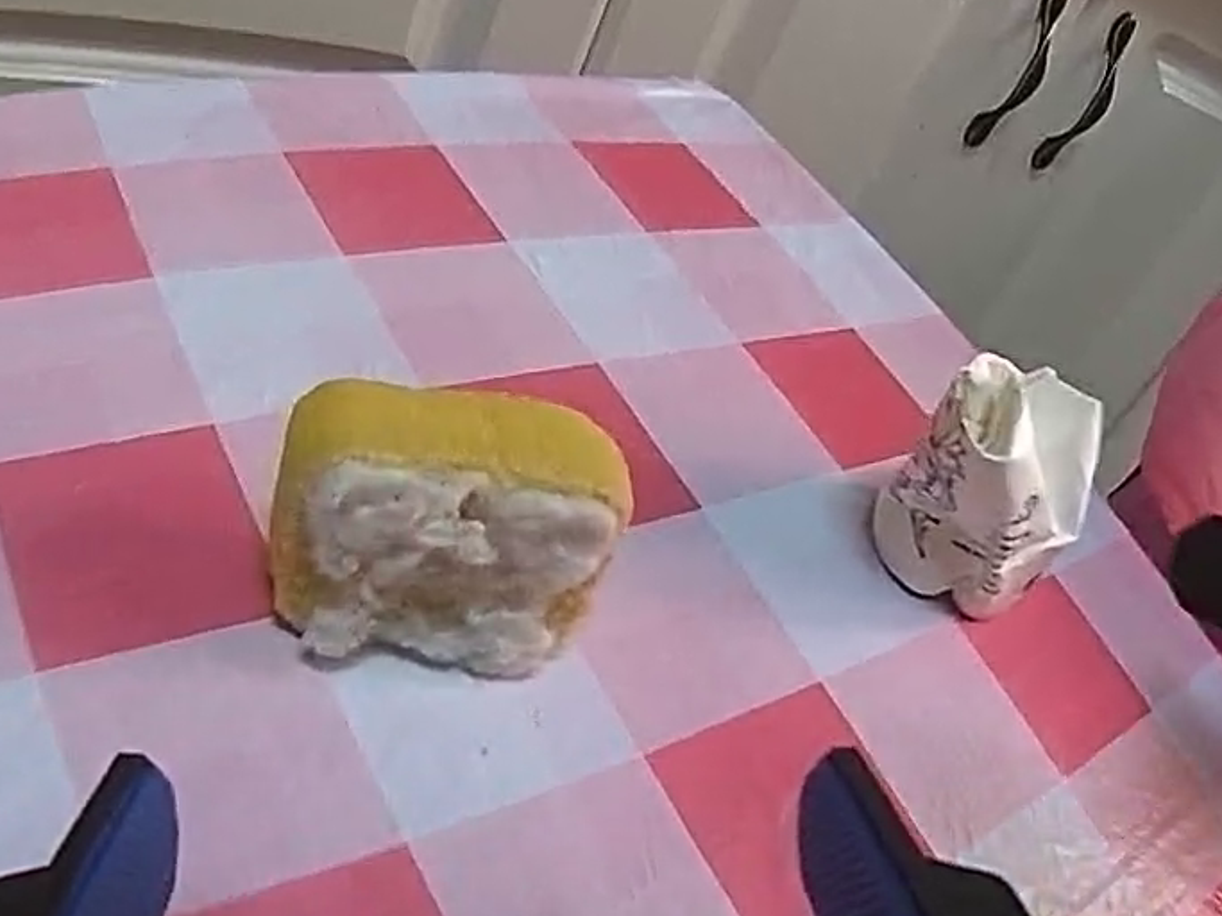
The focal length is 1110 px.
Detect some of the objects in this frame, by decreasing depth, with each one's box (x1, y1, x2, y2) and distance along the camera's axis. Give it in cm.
1. crumpled paper cup: [873, 354, 1104, 619]; 24.7 cm
2. yellow sponge: [268, 379, 632, 676]; 19.9 cm

